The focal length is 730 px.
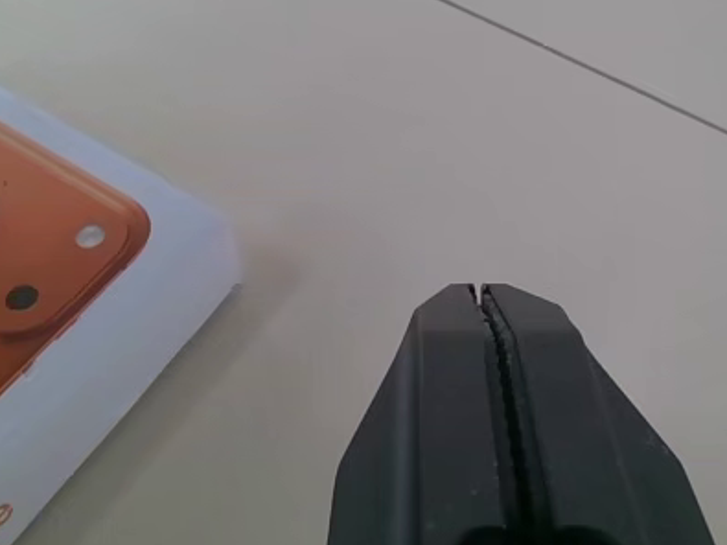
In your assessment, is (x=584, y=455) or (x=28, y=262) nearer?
(x=584, y=455)

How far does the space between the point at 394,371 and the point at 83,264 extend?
11.9cm

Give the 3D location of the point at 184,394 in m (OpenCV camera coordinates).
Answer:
(-0.043, 0.029, 0.179)

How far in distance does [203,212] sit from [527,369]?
13.4 centimetres

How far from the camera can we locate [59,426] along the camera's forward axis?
163 millimetres

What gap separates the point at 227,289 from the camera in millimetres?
192

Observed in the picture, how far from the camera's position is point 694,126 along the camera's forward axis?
234mm

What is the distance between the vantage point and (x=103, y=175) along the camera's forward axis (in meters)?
0.190

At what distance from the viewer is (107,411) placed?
0.563ft

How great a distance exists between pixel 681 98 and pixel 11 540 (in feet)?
0.765

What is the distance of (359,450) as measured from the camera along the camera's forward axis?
0.225 ft

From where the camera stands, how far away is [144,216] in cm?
18.2

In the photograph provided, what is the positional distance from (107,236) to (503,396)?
13.2 cm

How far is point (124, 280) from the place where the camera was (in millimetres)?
172

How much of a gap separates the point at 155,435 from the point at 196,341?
2.5 cm

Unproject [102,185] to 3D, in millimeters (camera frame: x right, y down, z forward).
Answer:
(-65, -22, 186)

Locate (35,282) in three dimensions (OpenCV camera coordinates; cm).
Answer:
(-7.4, 0.2, 17.0)

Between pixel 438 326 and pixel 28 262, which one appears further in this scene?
pixel 28 262

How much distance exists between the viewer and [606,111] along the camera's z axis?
0.778 feet

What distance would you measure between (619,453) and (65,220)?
0.499ft
